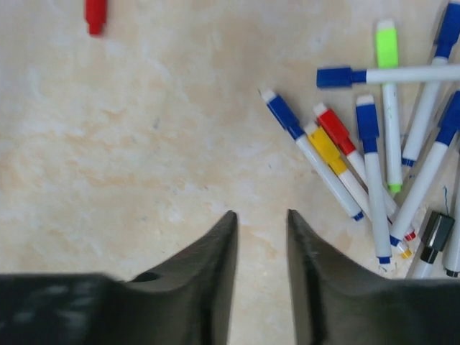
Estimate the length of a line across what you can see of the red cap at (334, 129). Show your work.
Physical span ≈ 3.3 cm
Edges: (322, 112), (351, 151)
Apparent span = sqrt((351 - 322)^2 + (151 - 112)^2) = 49 px
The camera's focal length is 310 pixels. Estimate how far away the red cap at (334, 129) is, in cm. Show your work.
Depth = focal length * physical span / apparent span = 310 * 3.3 / 49 = 20.9 cm
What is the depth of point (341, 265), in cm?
8.4
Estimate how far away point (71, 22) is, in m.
0.269
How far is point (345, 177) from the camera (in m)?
0.213
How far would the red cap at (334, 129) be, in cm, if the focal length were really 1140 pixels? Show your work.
Depth = focal length * physical span / apparent span = 1140 * 3.3 / 49 = 76.8 cm
